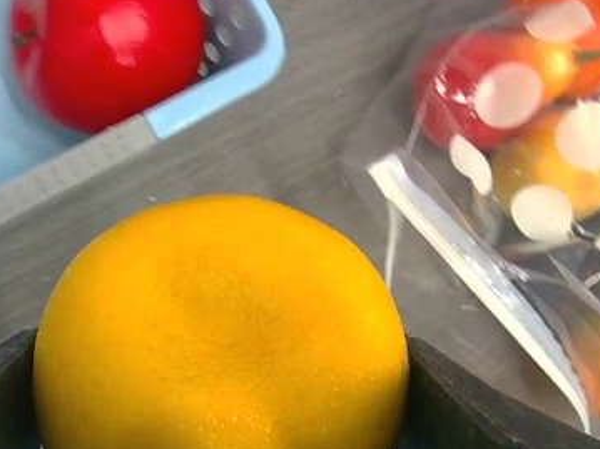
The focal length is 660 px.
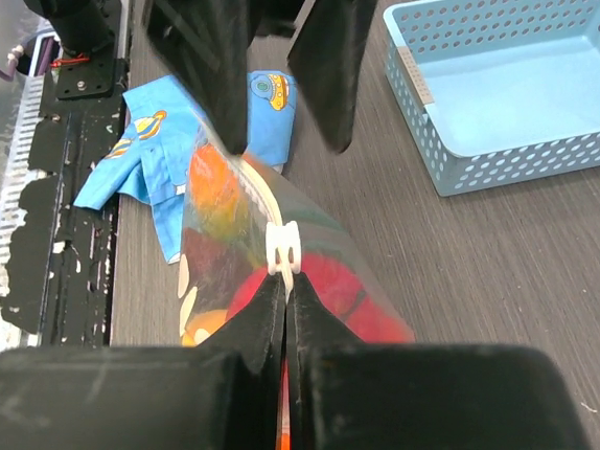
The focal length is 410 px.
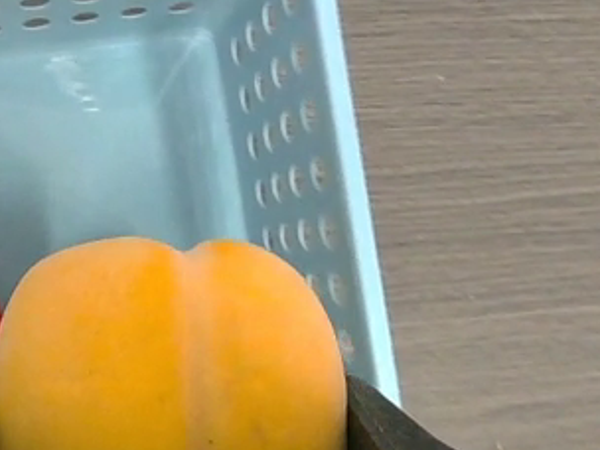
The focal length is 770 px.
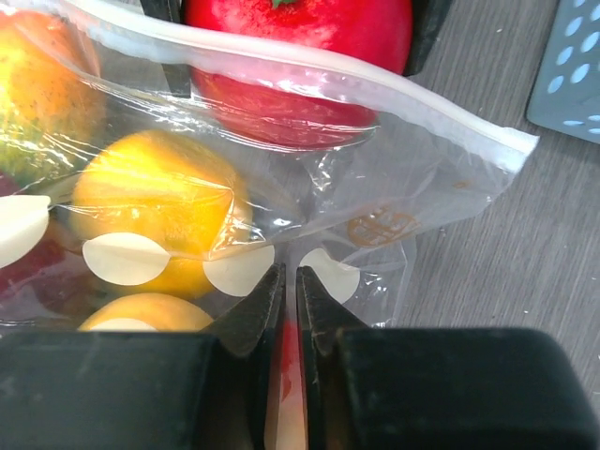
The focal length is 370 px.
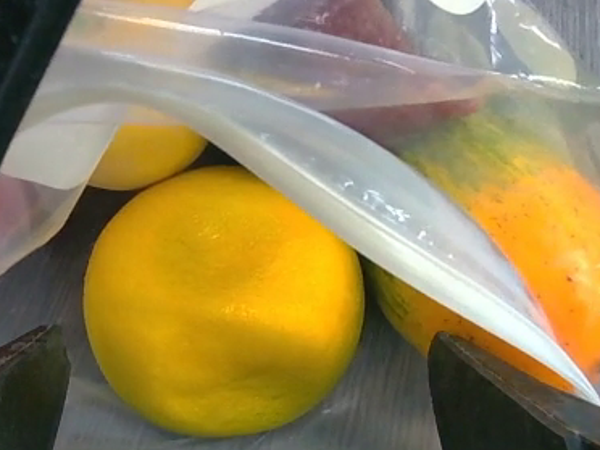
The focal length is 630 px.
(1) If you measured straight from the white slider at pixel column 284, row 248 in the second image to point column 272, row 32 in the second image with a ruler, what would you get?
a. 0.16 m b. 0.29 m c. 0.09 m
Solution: a
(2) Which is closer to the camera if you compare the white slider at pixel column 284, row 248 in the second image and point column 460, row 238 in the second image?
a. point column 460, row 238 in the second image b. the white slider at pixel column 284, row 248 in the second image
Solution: b
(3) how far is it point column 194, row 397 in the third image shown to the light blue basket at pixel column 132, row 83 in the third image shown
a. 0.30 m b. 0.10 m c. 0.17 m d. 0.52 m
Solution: c
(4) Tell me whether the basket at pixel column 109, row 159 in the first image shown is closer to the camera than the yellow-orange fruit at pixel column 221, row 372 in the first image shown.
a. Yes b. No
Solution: b
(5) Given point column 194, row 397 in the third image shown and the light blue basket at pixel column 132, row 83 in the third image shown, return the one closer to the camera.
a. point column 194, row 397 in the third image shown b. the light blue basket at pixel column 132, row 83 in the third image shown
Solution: a
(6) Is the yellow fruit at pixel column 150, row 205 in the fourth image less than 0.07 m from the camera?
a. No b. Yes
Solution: a
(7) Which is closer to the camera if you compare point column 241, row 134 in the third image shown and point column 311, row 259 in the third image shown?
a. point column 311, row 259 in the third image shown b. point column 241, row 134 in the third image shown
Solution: a
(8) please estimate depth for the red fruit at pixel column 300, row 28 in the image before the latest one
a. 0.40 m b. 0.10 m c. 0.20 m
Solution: b
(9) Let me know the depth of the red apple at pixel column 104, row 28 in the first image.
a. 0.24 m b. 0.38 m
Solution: a
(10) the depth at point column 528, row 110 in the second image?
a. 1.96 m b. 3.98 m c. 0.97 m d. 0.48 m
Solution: d
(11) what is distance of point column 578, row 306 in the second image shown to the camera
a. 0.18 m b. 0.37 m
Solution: b
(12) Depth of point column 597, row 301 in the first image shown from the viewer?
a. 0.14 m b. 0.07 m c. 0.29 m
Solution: c
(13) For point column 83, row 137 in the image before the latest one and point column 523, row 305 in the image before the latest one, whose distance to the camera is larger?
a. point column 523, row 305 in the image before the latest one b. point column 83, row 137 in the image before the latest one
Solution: a
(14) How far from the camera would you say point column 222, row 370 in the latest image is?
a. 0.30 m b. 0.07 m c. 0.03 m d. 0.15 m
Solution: d
